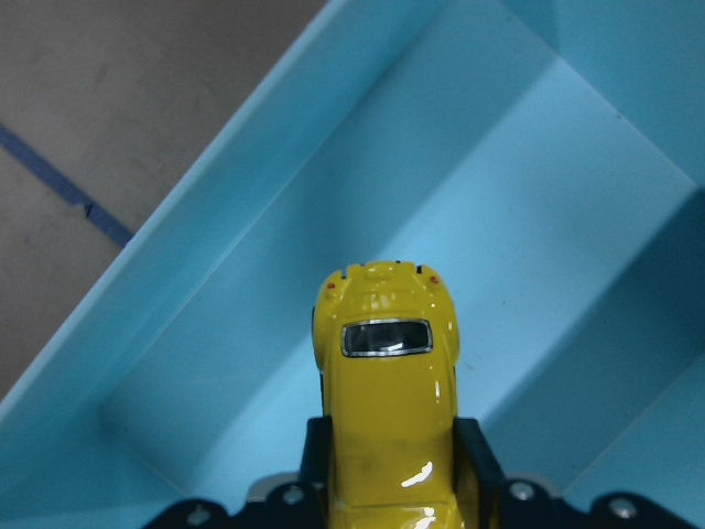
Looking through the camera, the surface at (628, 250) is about 25.8cm away.
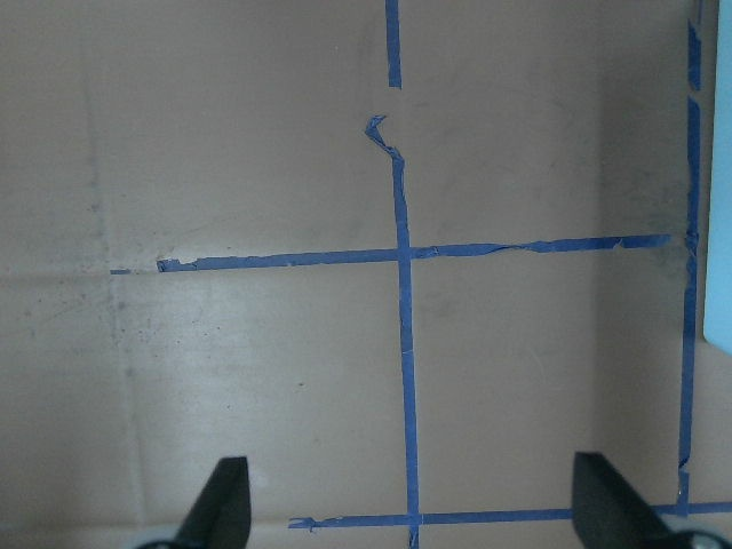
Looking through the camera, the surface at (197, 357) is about 46.2cm away.
